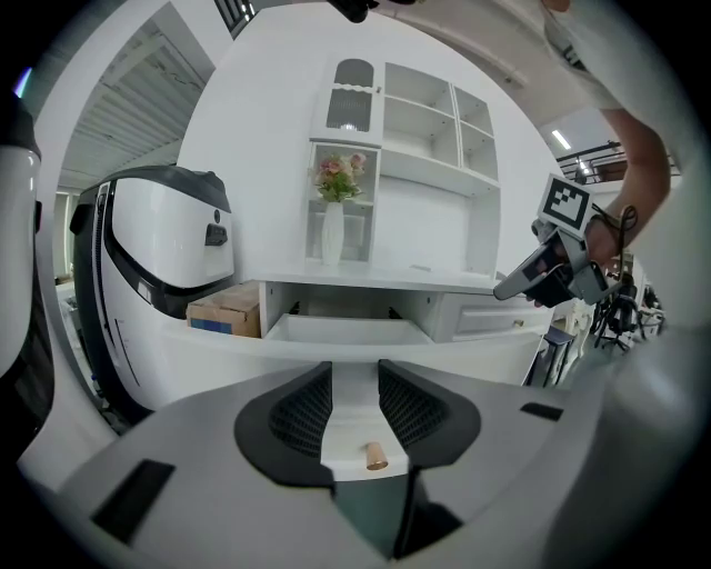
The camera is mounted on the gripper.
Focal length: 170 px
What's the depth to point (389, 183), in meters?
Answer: 0.843 meters
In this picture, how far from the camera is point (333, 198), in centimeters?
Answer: 50.3 centimeters
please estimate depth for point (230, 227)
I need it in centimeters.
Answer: 64.5 centimeters
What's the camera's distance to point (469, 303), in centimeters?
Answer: 35.1 centimeters
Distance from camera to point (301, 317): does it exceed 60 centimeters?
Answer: No
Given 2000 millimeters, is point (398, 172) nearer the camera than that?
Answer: Yes
